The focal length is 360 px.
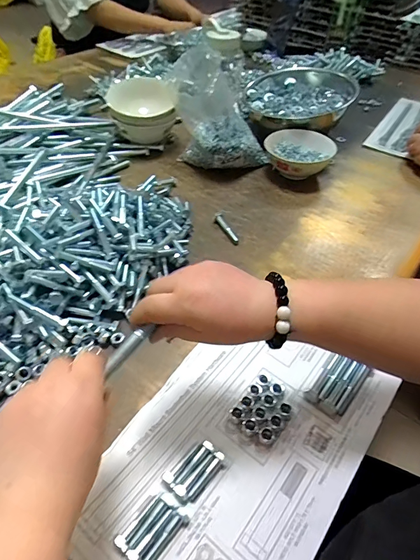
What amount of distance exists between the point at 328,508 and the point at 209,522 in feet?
0.342

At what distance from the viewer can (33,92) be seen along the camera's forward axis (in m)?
0.780

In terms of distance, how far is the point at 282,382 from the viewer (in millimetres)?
395

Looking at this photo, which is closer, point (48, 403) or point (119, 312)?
point (48, 403)

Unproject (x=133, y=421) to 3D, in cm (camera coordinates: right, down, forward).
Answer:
(-7.9, 14.7, 37.3)

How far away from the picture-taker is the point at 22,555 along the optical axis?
16.9 cm

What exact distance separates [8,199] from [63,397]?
534mm

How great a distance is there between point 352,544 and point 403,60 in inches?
56.61

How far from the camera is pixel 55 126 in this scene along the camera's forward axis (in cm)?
75.1

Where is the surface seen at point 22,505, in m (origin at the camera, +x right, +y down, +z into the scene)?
(-0.094, 0.113, 0.180)

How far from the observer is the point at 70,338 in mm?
435

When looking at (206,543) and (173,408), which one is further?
(173,408)

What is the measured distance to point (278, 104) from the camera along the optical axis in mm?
784

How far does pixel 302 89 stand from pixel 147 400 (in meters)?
0.838

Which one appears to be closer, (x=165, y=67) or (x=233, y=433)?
(x=233, y=433)

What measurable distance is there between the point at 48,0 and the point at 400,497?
5.568ft

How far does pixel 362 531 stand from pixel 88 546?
0.210 metres

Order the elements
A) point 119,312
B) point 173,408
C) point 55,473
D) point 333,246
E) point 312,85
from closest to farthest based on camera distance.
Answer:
1. point 55,473
2. point 173,408
3. point 119,312
4. point 333,246
5. point 312,85

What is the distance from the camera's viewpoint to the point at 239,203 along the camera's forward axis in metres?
0.661

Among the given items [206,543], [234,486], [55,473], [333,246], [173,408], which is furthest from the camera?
[333,246]

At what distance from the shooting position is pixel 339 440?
1.153 feet

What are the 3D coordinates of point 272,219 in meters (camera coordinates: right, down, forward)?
(0.108, -0.105, 0.627)

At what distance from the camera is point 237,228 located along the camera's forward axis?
60.8cm
